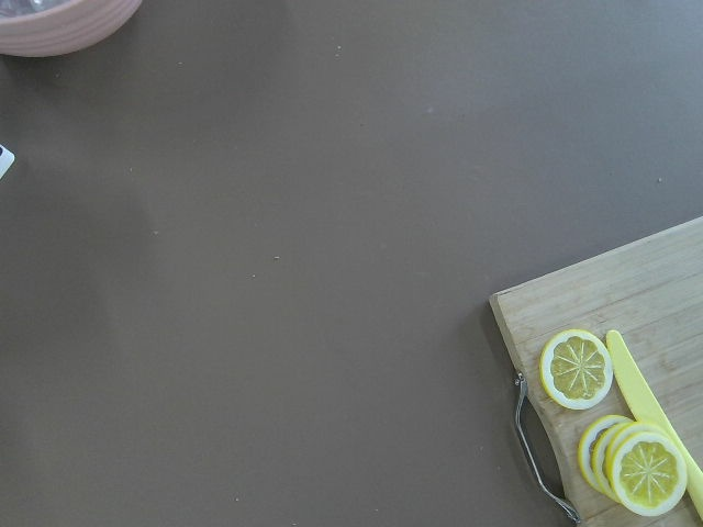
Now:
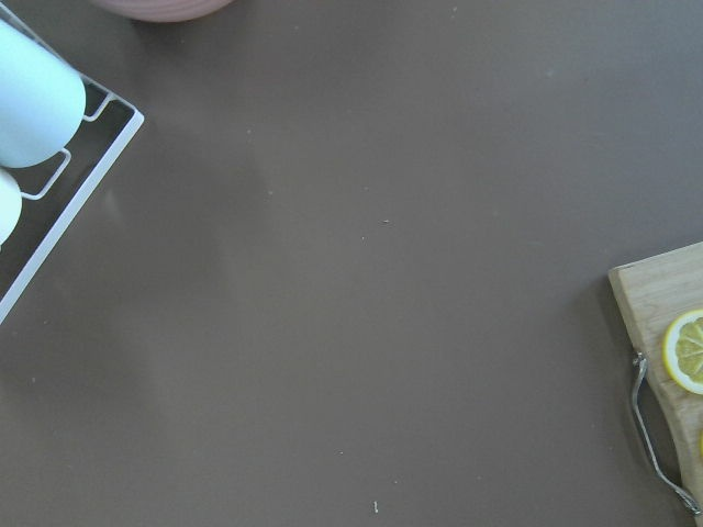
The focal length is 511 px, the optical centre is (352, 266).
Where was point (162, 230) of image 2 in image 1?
[36, 273]
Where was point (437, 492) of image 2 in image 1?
out of view
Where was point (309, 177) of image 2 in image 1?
[196, 214]
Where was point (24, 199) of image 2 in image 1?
out of view
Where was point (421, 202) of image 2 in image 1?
[310, 237]
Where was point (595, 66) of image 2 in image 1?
[471, 104]
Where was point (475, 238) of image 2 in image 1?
[364, 271]
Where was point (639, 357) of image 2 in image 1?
[520, 378]
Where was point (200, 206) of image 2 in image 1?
[79, 248]
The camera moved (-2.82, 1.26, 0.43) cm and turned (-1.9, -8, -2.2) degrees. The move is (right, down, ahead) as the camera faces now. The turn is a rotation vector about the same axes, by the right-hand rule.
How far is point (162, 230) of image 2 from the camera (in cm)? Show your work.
Same point in image 1: (36, 273)
Lens distortion: small
Corrected for the turn = (36, 273) rotated by (1.9, 8, 2.2) degrees = (127, 246)
Shift in x = 127 - 162 = -35 px
Pixels from centre = 127 - 352 = -225 px
Depth = (focal length × move right - pixels from centre × move ahead) / shift = (511 × (-2.82) - (-225) × 0.43) / (-35) = (-1441.02 - (-96.75)) / (-35) = -1344.27 / (-35) = 38.4 cm
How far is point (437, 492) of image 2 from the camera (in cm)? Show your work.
Same point in image 1: out of view, so can't triangulate
Depth by eye ≈ 36.3 cm
